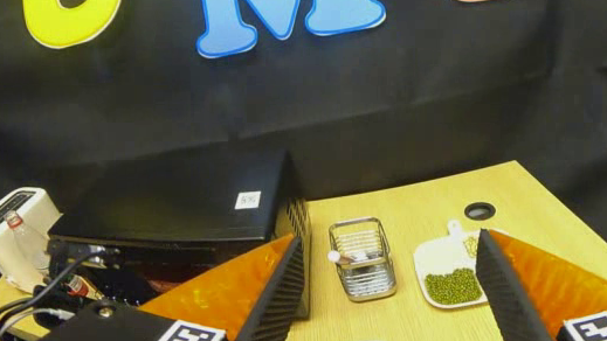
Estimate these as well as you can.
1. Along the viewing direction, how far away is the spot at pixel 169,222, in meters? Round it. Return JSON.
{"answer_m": 0.43}
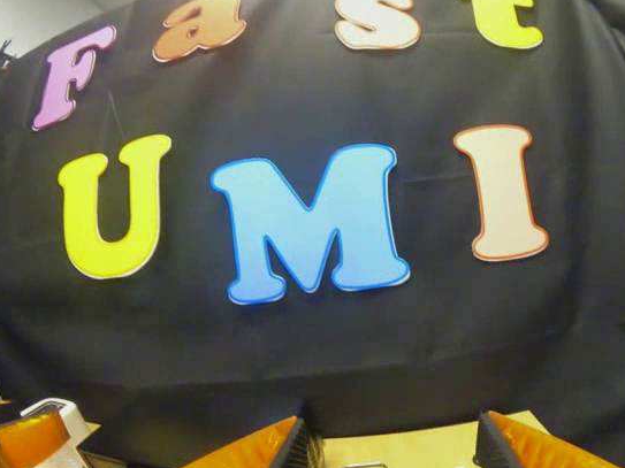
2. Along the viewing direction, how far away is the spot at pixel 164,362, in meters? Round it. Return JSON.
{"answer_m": 0.68}
